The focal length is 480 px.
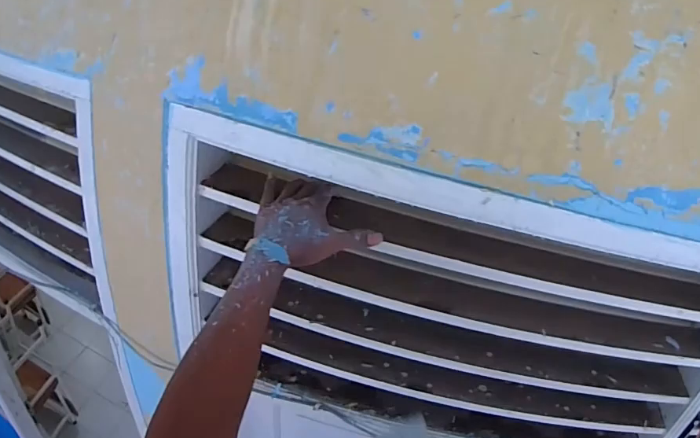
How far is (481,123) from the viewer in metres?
0.480

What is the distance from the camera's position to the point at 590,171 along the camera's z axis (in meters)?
0.467

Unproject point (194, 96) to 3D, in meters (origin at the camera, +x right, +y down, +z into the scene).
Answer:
(-0.198, -0.144, 0.567)

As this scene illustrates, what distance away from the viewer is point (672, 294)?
1.841 ft

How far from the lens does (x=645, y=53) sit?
0.394 m

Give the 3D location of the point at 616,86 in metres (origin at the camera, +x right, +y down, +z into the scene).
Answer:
(0.265, -0.130, 0.418)

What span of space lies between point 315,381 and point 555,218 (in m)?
0.514

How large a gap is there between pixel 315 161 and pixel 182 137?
196mm

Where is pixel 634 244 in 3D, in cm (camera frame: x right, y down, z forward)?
(32.9, 3.8, 49.7)

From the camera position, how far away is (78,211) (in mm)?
784

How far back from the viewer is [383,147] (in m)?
0.522

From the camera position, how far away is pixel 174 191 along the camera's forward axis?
2.131 feet

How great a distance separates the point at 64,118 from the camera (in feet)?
2.471

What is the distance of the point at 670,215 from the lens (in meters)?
0.460

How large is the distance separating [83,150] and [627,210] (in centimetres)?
76.7

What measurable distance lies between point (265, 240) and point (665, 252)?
47.2 centimetres

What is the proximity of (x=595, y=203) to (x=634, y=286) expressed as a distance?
19.5 cm

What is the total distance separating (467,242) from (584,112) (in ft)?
0.805
